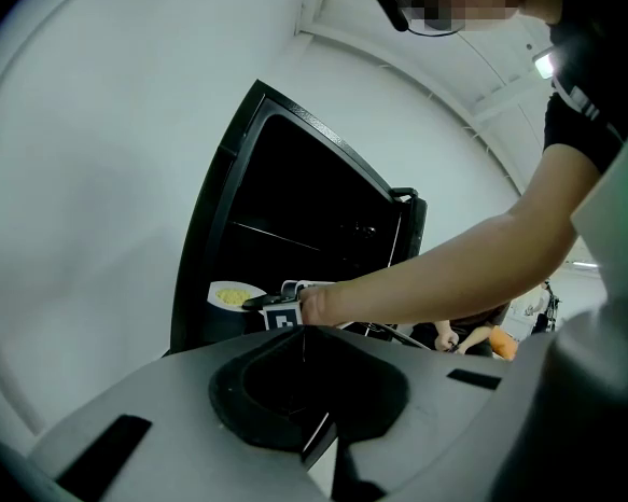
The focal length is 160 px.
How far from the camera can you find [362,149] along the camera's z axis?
0.939 m

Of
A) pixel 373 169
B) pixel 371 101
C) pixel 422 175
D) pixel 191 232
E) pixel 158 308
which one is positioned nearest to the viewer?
pixel 191 232

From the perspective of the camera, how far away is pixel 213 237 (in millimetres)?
146

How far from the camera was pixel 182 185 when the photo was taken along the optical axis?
56.1 cm

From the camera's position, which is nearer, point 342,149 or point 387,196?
point 342,149

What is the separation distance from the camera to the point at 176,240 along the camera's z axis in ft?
2.042

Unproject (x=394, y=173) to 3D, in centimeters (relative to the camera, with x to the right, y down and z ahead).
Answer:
(57.9, -54.2, 103.1)

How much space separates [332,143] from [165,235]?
760 millimetres

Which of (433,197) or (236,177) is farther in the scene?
(433,197)

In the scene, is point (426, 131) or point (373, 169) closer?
point (373, 169)

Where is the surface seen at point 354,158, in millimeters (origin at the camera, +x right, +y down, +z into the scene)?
(70, -153, 246)

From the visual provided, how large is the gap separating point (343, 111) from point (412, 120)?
2.211 feet

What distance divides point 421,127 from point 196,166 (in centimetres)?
170.8

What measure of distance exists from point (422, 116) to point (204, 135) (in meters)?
1.726

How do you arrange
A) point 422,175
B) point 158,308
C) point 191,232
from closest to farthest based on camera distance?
1. point 191,232
2. point 158,308
3. point 422,175

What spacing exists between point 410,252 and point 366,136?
99.3 centimetres

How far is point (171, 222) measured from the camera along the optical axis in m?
0.565

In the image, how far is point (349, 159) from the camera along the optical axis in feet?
0.783

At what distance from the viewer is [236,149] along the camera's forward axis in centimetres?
14.0

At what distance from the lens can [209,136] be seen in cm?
59.5

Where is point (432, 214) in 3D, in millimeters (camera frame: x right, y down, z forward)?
(978, -289, 1169)

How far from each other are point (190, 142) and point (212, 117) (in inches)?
7.40

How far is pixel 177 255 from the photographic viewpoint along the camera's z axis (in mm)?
652
